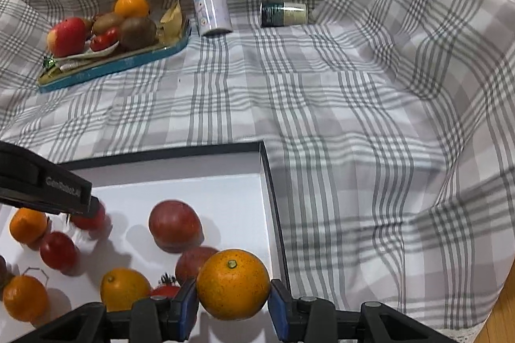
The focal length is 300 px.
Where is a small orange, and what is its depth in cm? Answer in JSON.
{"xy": [231, 283], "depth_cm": 12.2}
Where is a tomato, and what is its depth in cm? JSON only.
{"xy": [58, 251], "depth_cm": 22.2}
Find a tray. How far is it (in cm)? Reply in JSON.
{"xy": [225, 183], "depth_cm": 28.3}
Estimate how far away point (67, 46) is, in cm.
39.3
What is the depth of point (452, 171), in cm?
24.1
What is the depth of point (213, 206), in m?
0.269
